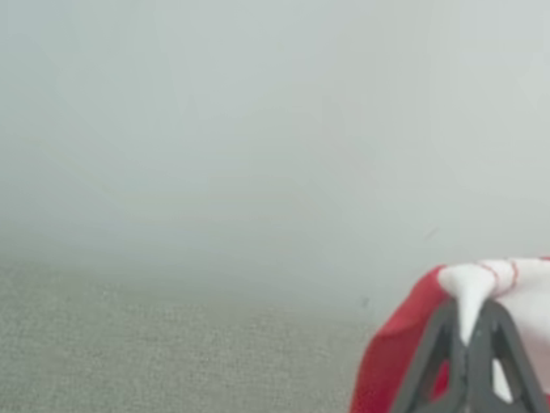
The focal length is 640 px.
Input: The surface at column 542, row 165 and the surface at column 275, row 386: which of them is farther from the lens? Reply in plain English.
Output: It's the surface at column 542, row 165.
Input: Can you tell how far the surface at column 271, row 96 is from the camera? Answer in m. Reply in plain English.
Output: 0.481 m from the camera.
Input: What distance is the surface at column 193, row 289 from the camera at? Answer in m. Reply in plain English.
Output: 0.565 m from the camera.
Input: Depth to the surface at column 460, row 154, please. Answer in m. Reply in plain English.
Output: It's roughly 0.507 m from the lens.
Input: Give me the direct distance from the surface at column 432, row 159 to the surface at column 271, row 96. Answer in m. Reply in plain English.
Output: Just about 0.134 m.
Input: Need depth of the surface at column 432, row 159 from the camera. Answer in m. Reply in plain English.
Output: I'd estimate 0.509 m.
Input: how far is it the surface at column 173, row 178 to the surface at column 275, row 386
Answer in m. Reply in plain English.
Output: Looks like 0.217 m.
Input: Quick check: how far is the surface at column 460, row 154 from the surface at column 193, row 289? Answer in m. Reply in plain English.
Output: About 0.247 m.
